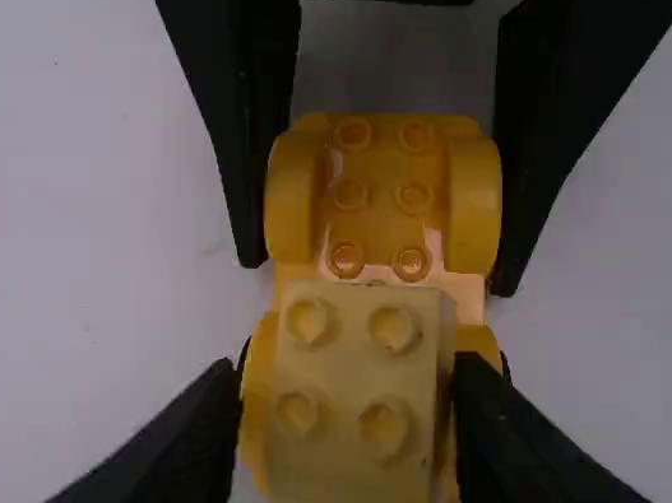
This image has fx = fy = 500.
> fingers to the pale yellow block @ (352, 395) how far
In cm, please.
1.3 centimeters.
